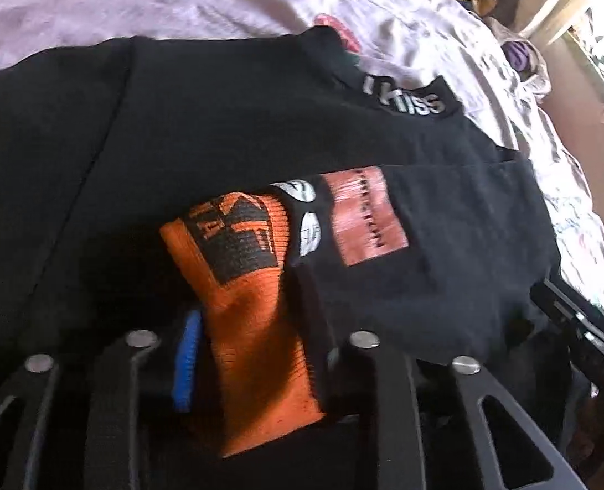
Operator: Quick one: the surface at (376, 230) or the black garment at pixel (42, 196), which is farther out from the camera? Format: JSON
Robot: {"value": "surface at (376, 230)"}
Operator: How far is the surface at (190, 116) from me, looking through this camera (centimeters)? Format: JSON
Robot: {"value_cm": 12.8}
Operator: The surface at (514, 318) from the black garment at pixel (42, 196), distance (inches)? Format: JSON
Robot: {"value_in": 10.7}
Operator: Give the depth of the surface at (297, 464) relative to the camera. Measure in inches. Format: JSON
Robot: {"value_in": 4.2}
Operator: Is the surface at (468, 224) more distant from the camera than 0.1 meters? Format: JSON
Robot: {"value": true}
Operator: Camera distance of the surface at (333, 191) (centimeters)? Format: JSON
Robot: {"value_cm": 15.4}
